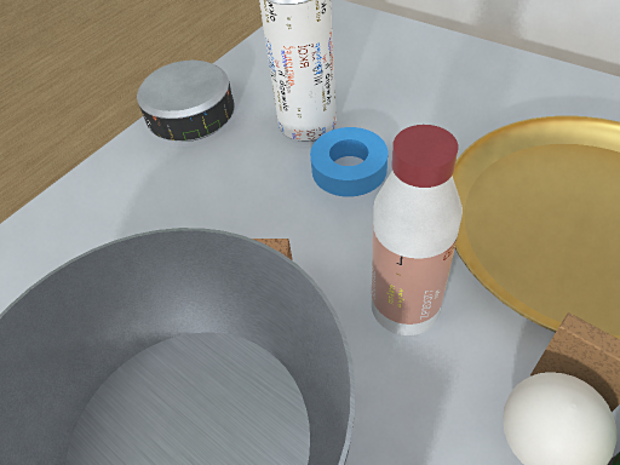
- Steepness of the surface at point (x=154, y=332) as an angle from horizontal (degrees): 61°
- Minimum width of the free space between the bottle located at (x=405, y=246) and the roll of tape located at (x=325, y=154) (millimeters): 83 millimetres
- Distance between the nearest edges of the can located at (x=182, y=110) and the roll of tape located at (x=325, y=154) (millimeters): 97 millimetres
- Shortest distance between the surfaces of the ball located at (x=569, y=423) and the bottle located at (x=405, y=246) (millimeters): 64 millimetres
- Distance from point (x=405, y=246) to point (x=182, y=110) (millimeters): 268 millimetres
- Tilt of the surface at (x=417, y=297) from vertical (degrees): 0°
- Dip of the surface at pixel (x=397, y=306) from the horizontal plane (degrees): 90°
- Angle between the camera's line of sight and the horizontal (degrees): 51°
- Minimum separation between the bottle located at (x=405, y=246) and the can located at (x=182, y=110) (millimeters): 218 millimetres
